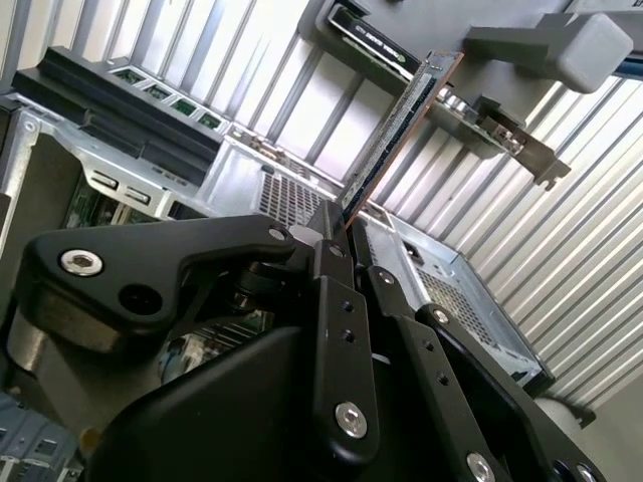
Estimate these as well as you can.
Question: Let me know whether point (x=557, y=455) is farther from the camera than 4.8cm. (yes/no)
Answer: Yes

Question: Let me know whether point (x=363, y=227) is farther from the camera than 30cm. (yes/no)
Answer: No

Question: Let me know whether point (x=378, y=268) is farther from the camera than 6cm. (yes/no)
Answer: Yes

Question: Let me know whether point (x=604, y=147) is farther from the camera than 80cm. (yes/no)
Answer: No

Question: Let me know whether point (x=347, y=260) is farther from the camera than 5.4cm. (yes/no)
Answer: Yes

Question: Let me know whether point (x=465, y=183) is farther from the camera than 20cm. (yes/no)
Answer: Yes

